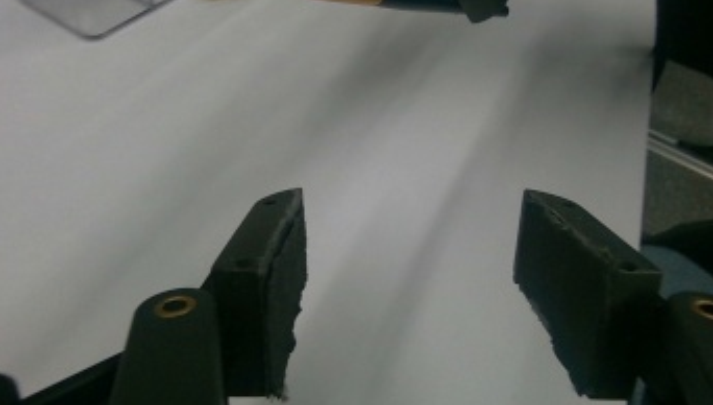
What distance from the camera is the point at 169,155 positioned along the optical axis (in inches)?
8.25

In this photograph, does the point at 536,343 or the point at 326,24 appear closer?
the point at 536,343

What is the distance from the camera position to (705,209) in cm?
102.8

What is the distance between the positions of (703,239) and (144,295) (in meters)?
0.380

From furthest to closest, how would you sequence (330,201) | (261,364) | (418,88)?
(418,88) → (330,201) → (261,364)

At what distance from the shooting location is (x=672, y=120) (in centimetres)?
118.8

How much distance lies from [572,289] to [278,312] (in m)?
0.052

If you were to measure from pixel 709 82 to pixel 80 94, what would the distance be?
1.664m

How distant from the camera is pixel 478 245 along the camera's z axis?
0.207 m

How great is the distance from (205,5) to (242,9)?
0.022 m

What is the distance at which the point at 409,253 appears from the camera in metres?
0.199

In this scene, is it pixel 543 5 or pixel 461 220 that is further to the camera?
pixel 543 5

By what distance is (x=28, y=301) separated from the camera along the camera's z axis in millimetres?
165

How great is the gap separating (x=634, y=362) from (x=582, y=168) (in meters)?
0.199

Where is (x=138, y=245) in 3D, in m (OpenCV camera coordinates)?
(-0.087, 0.017, 0.183)

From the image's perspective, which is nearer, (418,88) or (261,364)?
(261,364)

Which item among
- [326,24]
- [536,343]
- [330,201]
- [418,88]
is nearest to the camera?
[536,343]

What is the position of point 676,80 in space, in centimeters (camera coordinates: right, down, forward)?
(95.5, -36.4, 129.9)

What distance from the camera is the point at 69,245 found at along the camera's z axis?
17.9 cm

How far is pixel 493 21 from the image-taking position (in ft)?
1.034

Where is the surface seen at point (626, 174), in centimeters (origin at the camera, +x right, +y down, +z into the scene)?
(15.3, -1.6, 25.0)

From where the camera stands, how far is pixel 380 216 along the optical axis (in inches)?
8.20

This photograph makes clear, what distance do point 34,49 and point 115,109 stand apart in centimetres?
6.1
